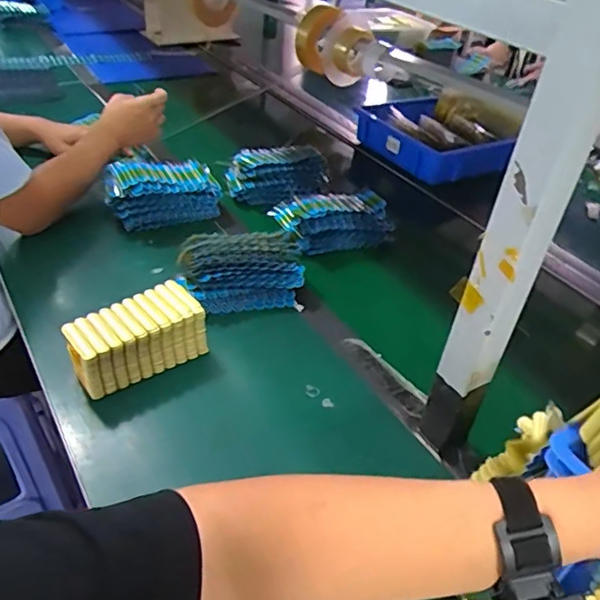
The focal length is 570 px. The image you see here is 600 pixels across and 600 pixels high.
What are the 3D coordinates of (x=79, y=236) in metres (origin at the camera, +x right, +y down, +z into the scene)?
(-0.359, -0.104, 0.938)

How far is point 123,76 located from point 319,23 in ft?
1.86

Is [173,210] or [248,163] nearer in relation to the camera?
[173,210]

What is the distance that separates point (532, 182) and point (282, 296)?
441mm

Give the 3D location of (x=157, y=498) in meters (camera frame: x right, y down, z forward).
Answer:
(-0.094, 0.130, 0.378)

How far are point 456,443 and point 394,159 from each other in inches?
30.00

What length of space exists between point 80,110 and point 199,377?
906 mm

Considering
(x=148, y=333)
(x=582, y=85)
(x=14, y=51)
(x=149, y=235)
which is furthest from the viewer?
(x=14, y=51)

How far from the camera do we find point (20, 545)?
29.9 cm

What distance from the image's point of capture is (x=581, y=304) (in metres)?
1.05

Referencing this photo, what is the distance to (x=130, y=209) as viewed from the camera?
927mm

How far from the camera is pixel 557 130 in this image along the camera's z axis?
0.43m

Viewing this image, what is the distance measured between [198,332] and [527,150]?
1.435ft

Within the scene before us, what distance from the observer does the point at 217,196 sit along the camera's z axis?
99.4 cm

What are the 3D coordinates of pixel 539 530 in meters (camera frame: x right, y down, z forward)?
(0.148, 0.142, 0.355)

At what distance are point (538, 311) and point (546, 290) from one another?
0.08m

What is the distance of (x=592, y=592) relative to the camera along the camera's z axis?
485 millimetres

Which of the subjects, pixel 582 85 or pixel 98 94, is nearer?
pixel 582 85

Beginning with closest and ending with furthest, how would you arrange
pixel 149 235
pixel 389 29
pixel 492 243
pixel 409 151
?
pixel 492 243 < pixel 149 235 < pixel 409 151 < pixel 389 29

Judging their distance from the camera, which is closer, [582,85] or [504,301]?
[582,85]

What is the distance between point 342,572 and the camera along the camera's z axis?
0.36m

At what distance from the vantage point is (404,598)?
14.84 inches

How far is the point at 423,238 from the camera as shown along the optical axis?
4.329 feet
